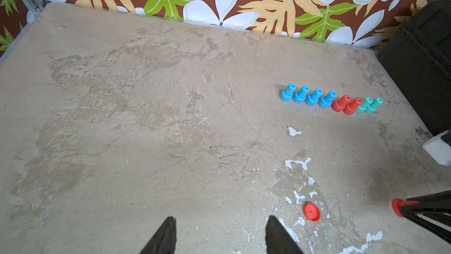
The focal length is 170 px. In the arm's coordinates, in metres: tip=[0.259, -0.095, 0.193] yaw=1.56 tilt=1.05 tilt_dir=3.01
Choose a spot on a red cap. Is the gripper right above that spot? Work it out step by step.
Red cap: pixel (339, 104)
Spot straight below the gripper: (196, 239)
Gap right in the picture ~ 0.318 m
Gap up in the picture ~ 0.260 m
Picture right, in the arm's axes = (cos(yaw), sin(yaw)) = (cos(1.56), sin(1.56)) = (0.011, 1.000)
Picture up, in the arm's axes = (-sin(yaw), cos(yaw)) = (-1.000, 0.011)
Move = gap right * picture right + gap up * picture up = 0.318 * (0.011, 1.000) + 0.260 * (-1.000, 0.011) = (-0.257, 0.321) m
Target = tip + move = (0.259, -0.095) + (-0.257, 0.321) = (0.002, 0.226) m
Distance to move = sqrt((-0.257)**2 + 0.321**2) = 0.411 m
Lined up (within 0.02 m)? 0.411 >= 0.02, so no
